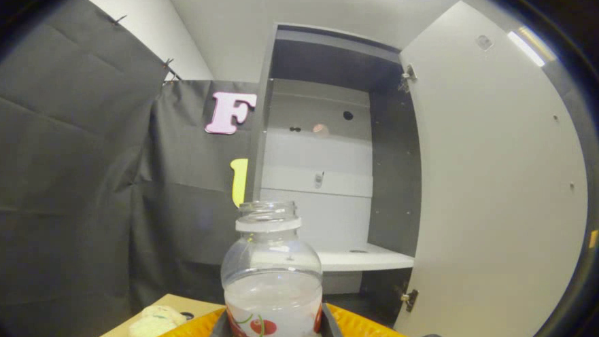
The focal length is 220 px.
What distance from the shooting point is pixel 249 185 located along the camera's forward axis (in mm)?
320

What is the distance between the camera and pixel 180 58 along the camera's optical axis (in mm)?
1553

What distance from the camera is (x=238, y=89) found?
3.801ft

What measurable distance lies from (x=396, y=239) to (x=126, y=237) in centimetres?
93.5

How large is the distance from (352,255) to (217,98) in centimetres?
107.9

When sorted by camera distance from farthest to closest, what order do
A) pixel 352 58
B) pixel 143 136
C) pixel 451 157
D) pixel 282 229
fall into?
pixel 143 136 > pixel 352 58 > pixel 451 157 > pixel 282 229

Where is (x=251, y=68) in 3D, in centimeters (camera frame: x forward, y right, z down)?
(243.3, -56.0, -144.3)

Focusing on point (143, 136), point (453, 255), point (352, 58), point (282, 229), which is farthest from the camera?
point (143, 136)

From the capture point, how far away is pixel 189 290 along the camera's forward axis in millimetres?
669

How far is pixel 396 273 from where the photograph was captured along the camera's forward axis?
0.389m

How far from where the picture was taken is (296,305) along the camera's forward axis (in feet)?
0.285

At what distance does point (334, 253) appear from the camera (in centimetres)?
42.5

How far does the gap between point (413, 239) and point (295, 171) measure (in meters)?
0.363

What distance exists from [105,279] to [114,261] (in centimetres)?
9.6

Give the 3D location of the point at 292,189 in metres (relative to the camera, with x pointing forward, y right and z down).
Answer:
(0.589, -0.018, 0.066)

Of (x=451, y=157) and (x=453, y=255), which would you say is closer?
(x=453, y=255)

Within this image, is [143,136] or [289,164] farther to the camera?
[143,136]

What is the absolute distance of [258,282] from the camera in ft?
0.294

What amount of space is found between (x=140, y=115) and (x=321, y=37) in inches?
34.13

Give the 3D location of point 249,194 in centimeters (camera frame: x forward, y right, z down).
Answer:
(31.7, -7.4, 4.4)

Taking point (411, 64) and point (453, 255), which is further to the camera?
point (411, 64)

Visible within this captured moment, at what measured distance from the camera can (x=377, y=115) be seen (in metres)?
0.638

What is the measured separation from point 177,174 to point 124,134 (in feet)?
1.070
